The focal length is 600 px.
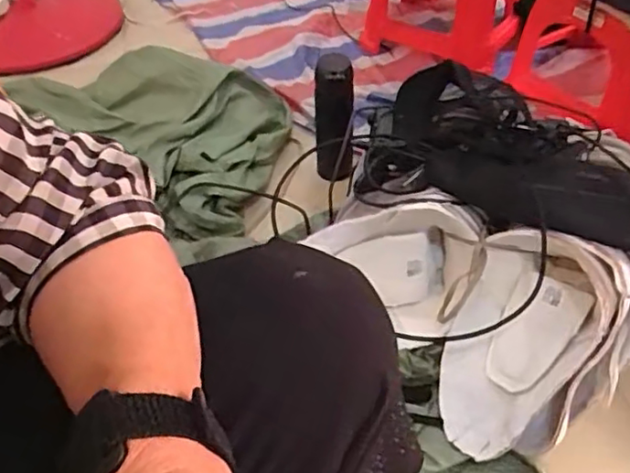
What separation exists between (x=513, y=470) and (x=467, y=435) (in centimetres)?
6.2

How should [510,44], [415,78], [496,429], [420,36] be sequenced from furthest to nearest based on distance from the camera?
[420,36]
[510,44]
[415,78]
[496,429]

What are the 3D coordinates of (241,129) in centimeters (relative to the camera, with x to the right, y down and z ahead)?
(-13.6, -20.0, 111.1)

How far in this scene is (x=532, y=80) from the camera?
1286 millimetres

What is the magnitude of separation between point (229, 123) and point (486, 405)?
0.673m

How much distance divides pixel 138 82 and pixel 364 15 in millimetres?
675

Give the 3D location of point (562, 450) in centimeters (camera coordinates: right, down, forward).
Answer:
(28.9, 24.8, 71.9)

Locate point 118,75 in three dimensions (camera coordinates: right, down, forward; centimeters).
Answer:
(-37.9, -31.2, 115.0)

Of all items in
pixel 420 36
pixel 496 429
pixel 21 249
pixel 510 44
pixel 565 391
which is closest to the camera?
pixel 21 249

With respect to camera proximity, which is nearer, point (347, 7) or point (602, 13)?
point (602, 13)

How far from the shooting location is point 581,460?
0.713 m

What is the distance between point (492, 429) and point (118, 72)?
2.983ft

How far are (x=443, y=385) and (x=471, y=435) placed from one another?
62mm

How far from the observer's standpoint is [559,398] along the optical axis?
65.5cm

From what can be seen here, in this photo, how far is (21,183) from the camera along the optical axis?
0.281 m

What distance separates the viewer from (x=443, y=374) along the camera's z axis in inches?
29.39

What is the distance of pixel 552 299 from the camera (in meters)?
0.723

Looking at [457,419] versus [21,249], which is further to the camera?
[457,419]

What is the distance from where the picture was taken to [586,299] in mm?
709

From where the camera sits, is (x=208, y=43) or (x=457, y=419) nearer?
(x=457, y=419)

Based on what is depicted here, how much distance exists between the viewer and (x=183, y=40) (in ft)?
4.998

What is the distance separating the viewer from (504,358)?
2.369 feet

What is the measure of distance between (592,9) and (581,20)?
0.052 metres
